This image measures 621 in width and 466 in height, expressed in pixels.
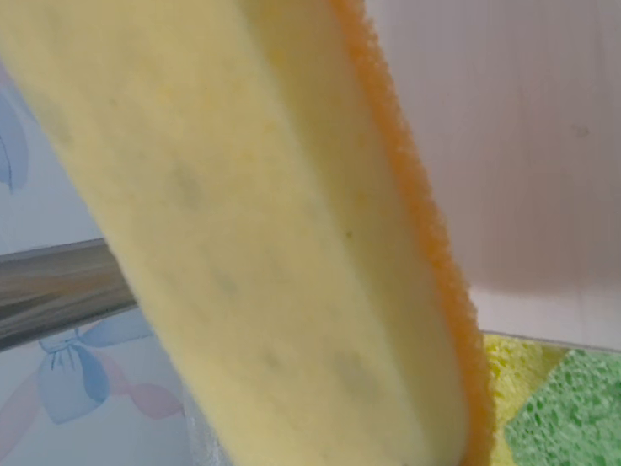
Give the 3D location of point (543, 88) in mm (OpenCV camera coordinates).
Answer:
(49, -29, 111)

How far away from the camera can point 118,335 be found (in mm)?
577

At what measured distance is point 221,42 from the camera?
0.07m

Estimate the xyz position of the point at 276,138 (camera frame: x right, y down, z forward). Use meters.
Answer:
(-0.003, -0.011, 0.070)

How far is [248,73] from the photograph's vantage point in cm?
6.8

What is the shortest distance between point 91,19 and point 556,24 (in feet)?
0.27

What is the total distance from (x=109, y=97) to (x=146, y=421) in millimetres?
533

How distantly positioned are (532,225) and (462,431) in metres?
0.06

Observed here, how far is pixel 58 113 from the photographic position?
0.12 meters

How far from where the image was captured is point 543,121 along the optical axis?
0.11 metres

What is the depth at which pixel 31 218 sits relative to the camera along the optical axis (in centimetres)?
54.9

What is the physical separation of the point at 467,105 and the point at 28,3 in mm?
87

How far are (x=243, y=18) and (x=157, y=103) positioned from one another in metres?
0.03

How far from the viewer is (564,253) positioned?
0.11 metres

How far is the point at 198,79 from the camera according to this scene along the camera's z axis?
0.251 feet

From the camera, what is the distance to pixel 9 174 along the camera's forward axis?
0.54 m

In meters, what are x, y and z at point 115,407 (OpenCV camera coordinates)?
(-0.164, 0.143, 0.576)

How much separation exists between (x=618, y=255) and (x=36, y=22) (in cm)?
11.2
